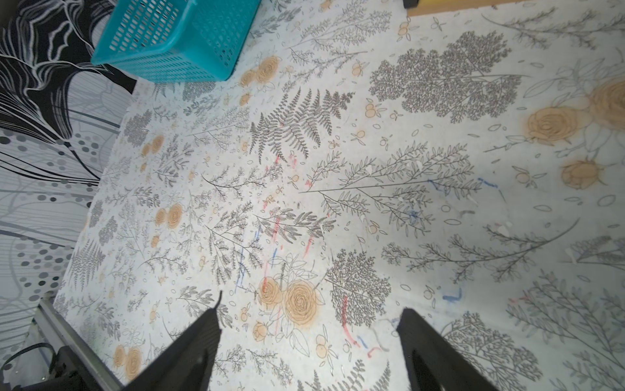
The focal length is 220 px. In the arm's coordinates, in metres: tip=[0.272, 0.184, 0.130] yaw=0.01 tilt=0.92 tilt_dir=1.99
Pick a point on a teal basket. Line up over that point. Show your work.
Teal basket: at (169, 44)
Where the gripper would land: (371, 301)
Error right in the picture ≈ -0.205 m
Error up in the picture ≈ 0.278 m
Picture right, in the arm's axes = (cos(yaw), sin(yaw)) = (cos(0.01), sin(0.01)) = (1.000, 0.010)
Picture up, in the arm's axes = (-sin(yaw), cos(yaw)) = (-0.010, 1.000)
Move = error right * picture right + error up * picture up = -0.205 * (1.000, 0.010) + 0.278 * (-0.010, 1.000) = (-0.208, 0.276) m
Target = tip + move = (0.272, 0.184) + (-0.208, 0.276) = (0.064, 0.460) m
Length of the move = sqrt((-0.208)^2 + 0.276^2) = 0.346 m
Already lined up (within 0.02 m)? 0.346 >= 0.02, so no
